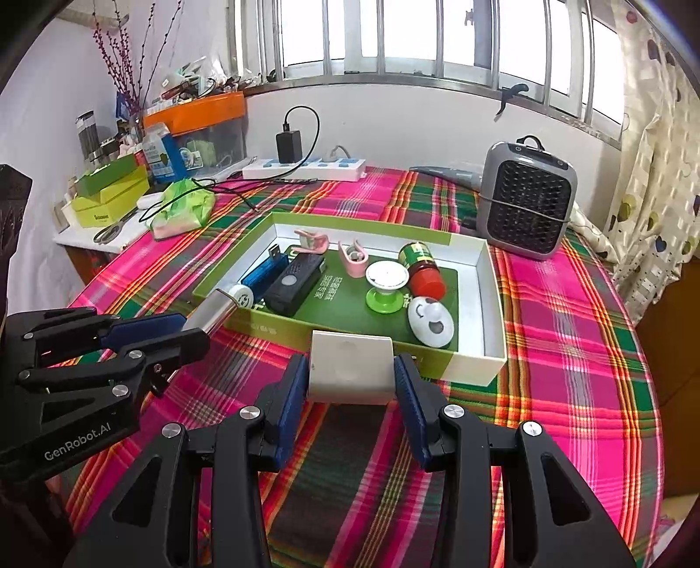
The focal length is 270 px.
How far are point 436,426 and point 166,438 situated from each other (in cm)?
8.2

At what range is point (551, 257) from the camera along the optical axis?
0.261m

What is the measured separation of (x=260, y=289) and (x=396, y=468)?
7.10 inches

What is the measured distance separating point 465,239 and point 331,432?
0.213 metres

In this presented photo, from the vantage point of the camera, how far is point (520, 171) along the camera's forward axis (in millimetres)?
221

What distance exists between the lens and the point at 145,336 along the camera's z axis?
0.122 metres

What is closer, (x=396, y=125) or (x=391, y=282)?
(x=391, y=282)

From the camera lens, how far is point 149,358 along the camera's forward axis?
9.8cm

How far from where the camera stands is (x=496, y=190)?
0.817 feet

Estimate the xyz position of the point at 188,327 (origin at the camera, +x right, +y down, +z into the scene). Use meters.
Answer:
(-0.094, 0.020, 0.139)

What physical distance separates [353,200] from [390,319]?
23.7 cm

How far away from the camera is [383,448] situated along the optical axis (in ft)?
0.467

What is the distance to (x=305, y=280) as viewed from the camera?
22.2cm

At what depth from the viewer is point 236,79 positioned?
49.3 centimetres

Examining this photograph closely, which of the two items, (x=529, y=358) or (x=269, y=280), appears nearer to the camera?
(x=529, y=358)

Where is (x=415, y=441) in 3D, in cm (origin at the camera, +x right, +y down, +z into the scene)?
(2.2, 4.8, 7.6)

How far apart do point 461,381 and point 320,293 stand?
0.140 m

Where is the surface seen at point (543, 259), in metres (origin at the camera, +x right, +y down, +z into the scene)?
(0.241, -0.042, 0.267)

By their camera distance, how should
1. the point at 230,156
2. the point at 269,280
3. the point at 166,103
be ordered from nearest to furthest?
1. the point at 269,280
2. the point at 166,103
3. the point at 230,156

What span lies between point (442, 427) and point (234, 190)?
523 millimetres

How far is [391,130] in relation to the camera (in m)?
0.567

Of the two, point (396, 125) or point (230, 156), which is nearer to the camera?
point (396, 125)

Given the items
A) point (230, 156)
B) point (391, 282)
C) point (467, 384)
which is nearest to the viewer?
point (467, 384)
